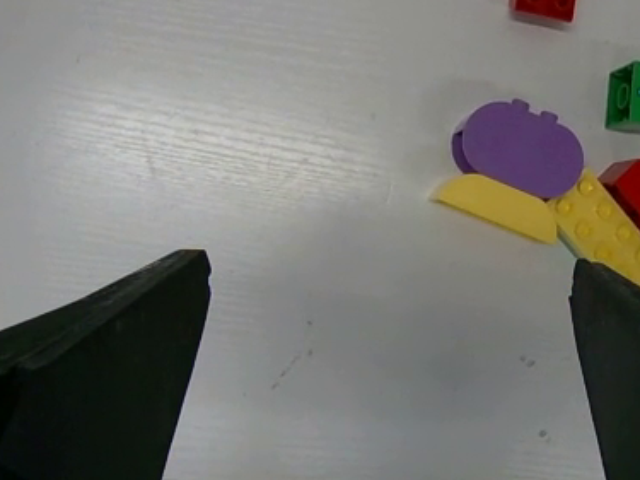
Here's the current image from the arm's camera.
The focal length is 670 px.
Suppose the camera faces due south. Is the small green brick @ (x=639, y=91) on the east or west side of the yellow lego @ (x=471, y=193)?
Answer: West.
If you tore the picture into two strips with a vertical tear separating the small green brick @ (x=639, y=91) from the yellow lego @ (x=471, y=193), which strip would the small green brick @ (x=639, y=91) be on, the left or right strip?
Answer: Right.
If I push the purple round lego @ (x=533, y=154) from its right side, will it move toward the centre or away from the centre of the photo?
Answer: Toward the centre.
